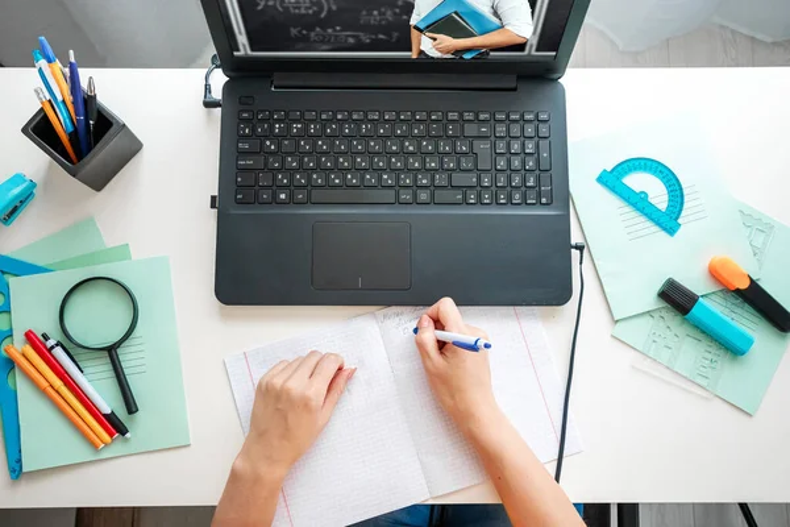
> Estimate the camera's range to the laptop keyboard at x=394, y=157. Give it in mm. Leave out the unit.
934
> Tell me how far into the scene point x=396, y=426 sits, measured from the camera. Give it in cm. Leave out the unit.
91.0
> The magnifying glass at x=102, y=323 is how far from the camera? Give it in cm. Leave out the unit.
93.1
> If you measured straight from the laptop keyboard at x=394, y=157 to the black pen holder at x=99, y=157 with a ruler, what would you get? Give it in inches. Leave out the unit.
11.9
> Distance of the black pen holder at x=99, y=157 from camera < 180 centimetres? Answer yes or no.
yes
